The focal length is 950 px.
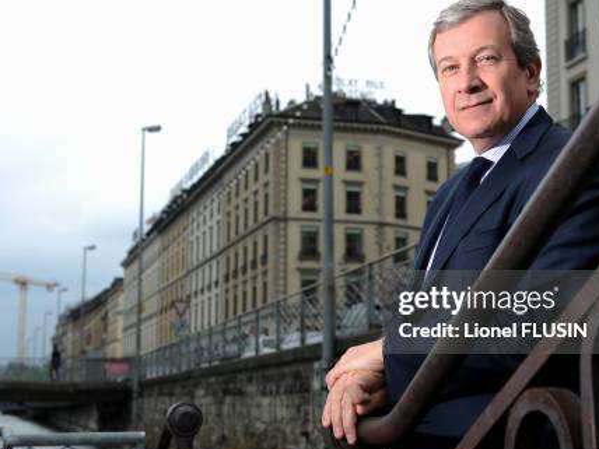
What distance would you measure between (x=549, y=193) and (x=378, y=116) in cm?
5589

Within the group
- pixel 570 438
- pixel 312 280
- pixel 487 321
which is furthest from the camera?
pixel 312 280

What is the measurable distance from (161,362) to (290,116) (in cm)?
2263

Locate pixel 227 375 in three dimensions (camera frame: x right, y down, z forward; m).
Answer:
(-1.71, 3.58, 22.63)

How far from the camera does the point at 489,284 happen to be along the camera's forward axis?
1.52 m

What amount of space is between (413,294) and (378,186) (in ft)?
180

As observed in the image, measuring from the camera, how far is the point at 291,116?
55.0m

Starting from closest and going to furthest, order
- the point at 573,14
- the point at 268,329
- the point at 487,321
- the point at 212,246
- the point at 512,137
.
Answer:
1. the point at 487,321
2. the point at 512,137
3. the point at 268,329
4. the point at 573,14
5. the point at 212,246

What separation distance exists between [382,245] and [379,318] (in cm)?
4319

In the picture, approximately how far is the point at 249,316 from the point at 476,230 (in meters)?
20.0

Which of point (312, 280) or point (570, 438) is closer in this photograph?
point (570, 438)

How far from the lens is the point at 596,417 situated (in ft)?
4.12

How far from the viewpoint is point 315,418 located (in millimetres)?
14975

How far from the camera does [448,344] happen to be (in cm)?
159

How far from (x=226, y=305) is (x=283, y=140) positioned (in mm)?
14848

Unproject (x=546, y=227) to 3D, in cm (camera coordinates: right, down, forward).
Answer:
(37, 0, 142)

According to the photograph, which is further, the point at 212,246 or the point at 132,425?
the point at 212,246

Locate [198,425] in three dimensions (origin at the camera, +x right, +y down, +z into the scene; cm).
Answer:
(-37, 74, 353)

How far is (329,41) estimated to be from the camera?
43.0 ft

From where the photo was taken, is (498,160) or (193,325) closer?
(498,160)

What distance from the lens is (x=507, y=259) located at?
4.84 ft

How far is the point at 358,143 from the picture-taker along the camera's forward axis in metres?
56.3

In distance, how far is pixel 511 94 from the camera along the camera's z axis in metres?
1.83
